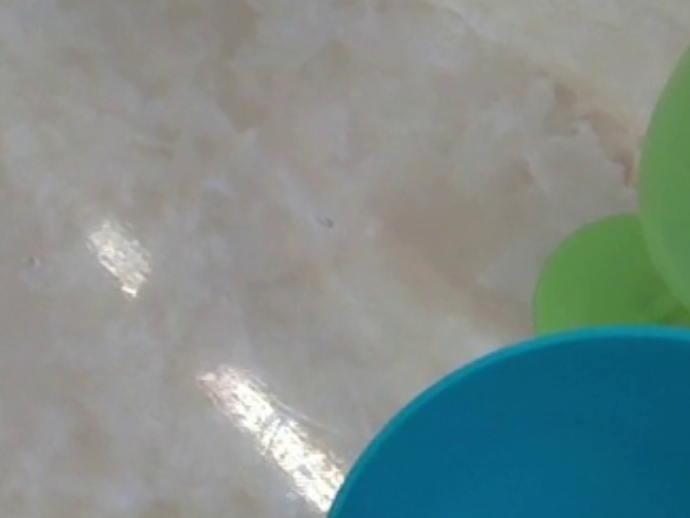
- Would you say the spot at 111,179 sits under 10 cm away from the camera?
- No.
- From this vantage point, how far off is the spot at 100,153? Give it in cm. A rough figure will do.
- ~31 cm.
- For the spot at 66,24 and the spot at 654,156, whose distance to the camera is larger?
- The spot at 66,24.
- What's the z-distance of the spot at 565,215 from the camera? Give it in cm. A rough figure will do.
- ~30 cm.
- How far is it from the spot at 381,60 over to the spot at 595,387? Give it in cm. A rough figure will do.
- ~23 cm.
- Estimate how far the spot at 654,156 lies from the spot at 100,153 in the physical scene. Give it in cm. A rough figure will do.
- ~20 cm.
